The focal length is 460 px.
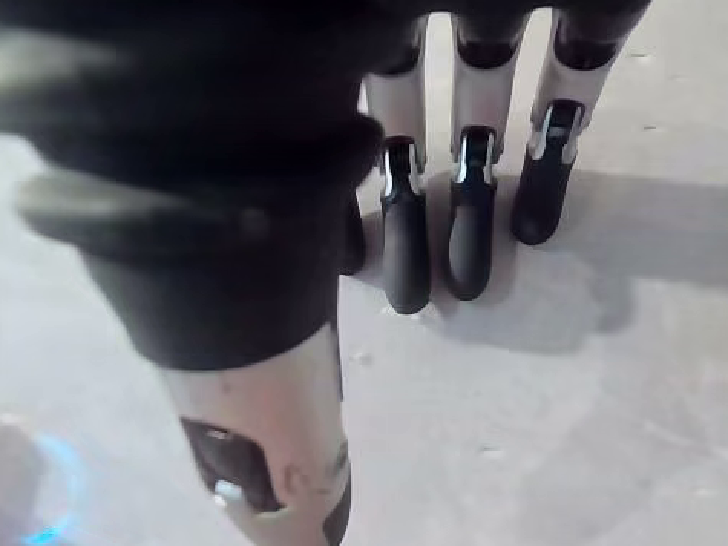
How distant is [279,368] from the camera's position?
0.064 metres

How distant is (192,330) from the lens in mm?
59

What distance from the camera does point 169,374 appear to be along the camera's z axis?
0.065m

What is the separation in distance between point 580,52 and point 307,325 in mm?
87

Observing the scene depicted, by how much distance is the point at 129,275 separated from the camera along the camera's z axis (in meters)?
0.055

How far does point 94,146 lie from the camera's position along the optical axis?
5.0 centimetres

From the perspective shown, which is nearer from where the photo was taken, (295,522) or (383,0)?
(383,0)

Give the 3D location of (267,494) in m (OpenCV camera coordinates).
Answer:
(-0.014, 0.033, 0.069)

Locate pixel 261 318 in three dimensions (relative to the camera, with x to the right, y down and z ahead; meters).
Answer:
(-0.013, 0.006, 0.060)

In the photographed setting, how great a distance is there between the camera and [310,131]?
5.4 cm

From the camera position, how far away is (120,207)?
2.02 inches

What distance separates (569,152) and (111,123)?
0.367 ft

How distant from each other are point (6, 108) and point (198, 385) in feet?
0.123

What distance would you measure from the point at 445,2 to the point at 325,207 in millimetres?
32

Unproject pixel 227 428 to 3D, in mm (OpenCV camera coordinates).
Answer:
(-19, 22, 68)

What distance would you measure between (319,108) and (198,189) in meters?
0.016

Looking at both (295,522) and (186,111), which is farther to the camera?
(295,522)

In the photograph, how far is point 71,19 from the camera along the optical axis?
44 millimetres

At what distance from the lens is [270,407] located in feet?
0.218
